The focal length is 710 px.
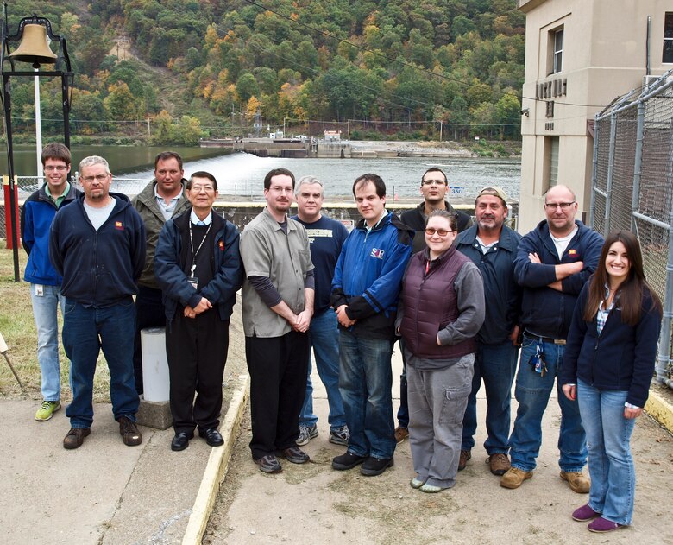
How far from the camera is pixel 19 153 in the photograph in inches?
2918

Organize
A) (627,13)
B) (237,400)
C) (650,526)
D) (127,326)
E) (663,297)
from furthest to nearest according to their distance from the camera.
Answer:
(627,13) → (663,297) → (237,400) → (127,326) → (650,526)

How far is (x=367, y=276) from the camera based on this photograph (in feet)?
15.3

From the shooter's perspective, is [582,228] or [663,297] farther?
[663,297]

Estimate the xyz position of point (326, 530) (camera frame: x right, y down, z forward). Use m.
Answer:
(-0.06, 1.52, 4.18)

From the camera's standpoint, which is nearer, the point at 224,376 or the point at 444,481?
the point at 444,481

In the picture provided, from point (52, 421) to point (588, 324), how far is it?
12.8 feet

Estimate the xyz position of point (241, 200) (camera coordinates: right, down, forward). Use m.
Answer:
(-5.61, -4.21, 41.78)

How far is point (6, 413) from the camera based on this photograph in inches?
217

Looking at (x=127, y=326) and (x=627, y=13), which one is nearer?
(x=127, y=326)

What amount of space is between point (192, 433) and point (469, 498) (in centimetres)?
197

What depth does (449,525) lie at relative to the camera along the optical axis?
4.21 m

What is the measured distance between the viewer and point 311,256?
5156 mm

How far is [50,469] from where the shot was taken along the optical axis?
462 centimetres

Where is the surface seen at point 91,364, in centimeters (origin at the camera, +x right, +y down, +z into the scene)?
(-170, 63, 493)

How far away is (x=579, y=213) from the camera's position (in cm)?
1966

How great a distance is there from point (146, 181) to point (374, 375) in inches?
1178

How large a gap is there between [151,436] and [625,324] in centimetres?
331

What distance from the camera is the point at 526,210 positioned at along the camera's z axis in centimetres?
2495

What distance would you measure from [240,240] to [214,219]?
230 mm

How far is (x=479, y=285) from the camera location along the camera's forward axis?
433 centimetres

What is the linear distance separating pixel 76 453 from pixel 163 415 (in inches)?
25.9

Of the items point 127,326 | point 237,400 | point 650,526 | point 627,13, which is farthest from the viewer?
point 627,13
